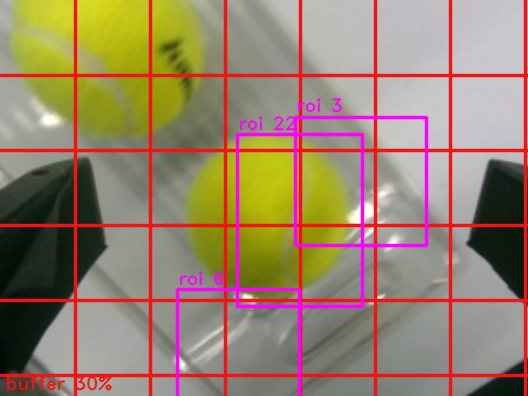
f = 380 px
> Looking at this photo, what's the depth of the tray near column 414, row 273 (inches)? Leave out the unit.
8.1
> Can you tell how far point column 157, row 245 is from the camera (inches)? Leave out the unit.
8.0
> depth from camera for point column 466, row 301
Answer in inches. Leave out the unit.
8.2
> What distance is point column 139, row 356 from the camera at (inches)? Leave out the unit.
8.5
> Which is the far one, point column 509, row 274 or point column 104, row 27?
point column 104, row 27
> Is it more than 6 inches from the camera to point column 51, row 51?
no
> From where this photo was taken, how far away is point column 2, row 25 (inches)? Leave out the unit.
7.2
